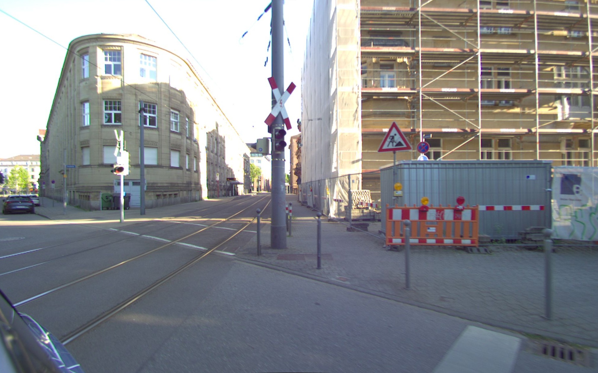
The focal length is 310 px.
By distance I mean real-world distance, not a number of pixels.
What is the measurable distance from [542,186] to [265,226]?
940 centimetres

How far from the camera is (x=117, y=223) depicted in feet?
52.7

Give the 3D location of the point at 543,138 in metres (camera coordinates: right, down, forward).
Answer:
(14.14, -2.59, 17.64)

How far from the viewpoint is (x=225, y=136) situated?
208 ft

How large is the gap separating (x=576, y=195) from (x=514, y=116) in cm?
1263

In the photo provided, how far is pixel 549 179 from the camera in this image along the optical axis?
831cm

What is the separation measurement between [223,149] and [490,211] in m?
56.4

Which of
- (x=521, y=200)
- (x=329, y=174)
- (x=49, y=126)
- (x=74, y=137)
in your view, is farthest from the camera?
(x=49, y=126)

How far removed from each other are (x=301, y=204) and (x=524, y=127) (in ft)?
57.4

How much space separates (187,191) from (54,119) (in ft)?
127

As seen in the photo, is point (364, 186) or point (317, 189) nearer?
point (364, 186)

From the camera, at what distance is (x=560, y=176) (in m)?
7.19

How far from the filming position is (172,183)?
106 feet

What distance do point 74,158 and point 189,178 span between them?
1172 centimetres

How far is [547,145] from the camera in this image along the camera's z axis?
57.9 feet

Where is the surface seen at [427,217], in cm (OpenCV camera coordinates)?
(316, 74, 738)

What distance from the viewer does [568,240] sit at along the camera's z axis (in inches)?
282

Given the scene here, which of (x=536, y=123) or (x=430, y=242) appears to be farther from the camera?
(x=536, y=123)

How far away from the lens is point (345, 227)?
12654mm

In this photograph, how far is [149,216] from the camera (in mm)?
20429

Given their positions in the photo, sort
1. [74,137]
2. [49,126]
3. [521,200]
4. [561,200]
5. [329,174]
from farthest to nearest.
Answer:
[49,126] → [74,137] → [329,174] → [521,200] → [561,200]

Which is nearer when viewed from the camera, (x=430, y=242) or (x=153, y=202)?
(x=430, y=242)

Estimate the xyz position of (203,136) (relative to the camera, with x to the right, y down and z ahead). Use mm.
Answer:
(-12872, -6729, 43905)
